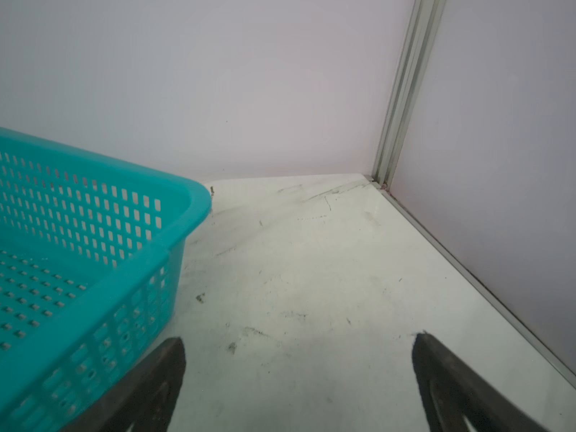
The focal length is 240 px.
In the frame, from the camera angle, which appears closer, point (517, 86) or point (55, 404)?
point (55, 404)

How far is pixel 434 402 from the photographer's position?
0.082m

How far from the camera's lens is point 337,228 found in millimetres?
325

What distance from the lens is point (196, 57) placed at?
0.332 metres

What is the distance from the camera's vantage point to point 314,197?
385 mm

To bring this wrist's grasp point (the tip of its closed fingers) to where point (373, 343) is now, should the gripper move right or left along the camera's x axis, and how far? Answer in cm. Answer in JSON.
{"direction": "right", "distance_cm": 7.0}

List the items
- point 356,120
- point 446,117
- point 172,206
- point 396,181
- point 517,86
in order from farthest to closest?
point 396,181 → point 356,120 → point 446,117 → point 517,86 → point 172,206

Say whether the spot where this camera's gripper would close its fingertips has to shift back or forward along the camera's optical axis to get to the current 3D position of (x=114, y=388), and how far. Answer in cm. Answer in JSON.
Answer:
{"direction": "back", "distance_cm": 2.5}

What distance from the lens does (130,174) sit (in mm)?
187

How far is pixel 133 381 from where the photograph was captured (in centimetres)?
7.3

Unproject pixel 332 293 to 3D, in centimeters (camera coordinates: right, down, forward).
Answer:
(4.4, 7.1, 24.2)

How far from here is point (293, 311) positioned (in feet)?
0.728

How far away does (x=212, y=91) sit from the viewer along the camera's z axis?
1.172 ft

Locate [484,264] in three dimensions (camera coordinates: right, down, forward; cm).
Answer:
(25.0, 5.7, 30.1)

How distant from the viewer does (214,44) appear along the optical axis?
1.076 feet

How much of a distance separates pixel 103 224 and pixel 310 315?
7.67 inches

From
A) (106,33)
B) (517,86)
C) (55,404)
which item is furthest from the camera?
(106,33)

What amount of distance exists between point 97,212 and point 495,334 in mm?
367

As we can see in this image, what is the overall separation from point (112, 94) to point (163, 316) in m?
0.306

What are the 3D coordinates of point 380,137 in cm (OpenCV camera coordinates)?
(18.0, -14.2, 45.9)

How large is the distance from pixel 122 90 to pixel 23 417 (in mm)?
355

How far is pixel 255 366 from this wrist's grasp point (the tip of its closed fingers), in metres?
0.109

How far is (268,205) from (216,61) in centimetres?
20.3

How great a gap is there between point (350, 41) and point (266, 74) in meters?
0.138

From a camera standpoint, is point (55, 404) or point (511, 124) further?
point (511, 124)

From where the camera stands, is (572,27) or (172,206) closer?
(172,206)

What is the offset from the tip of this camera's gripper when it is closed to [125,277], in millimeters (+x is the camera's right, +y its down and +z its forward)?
(-75, -22, 17)
